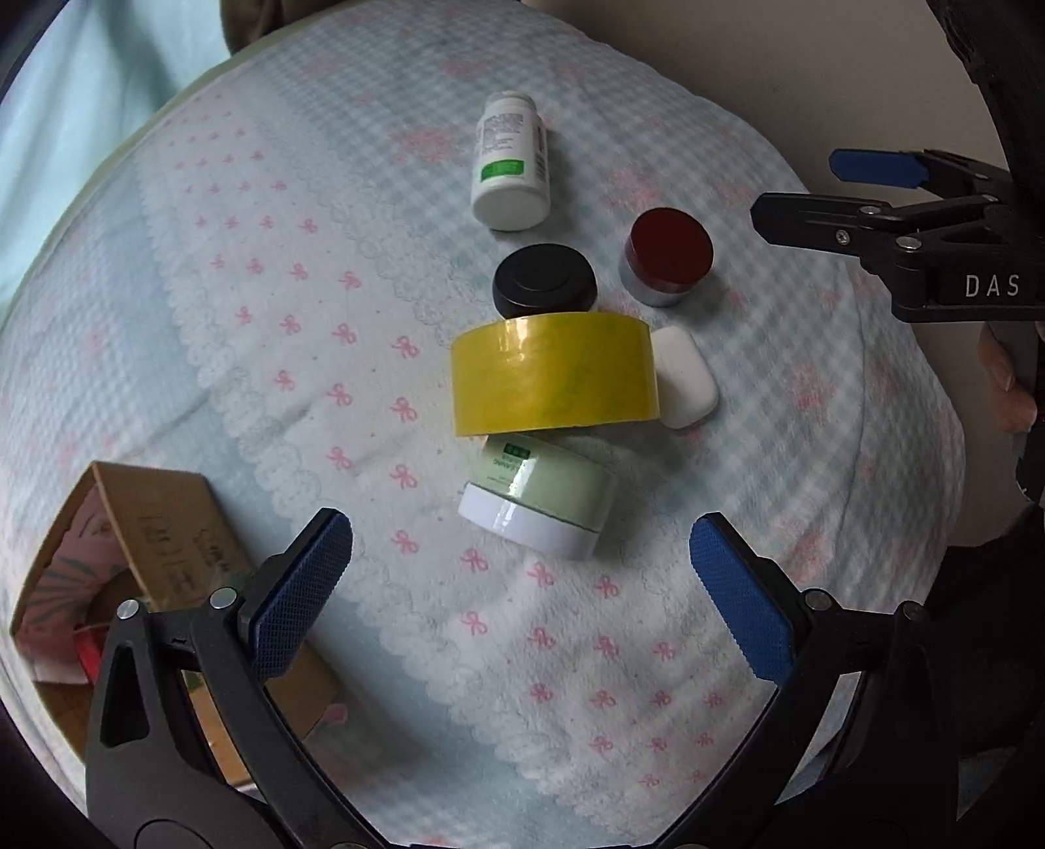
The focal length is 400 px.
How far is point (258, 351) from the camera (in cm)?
21.9
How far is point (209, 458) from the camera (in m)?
0.20
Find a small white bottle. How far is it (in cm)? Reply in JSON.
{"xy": [509, 178], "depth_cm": 20.7}
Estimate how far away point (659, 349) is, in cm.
22.5
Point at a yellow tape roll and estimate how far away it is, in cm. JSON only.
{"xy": [556, 369], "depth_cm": 14.4}
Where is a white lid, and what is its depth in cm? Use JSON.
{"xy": [509, 520], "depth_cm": 16.0}
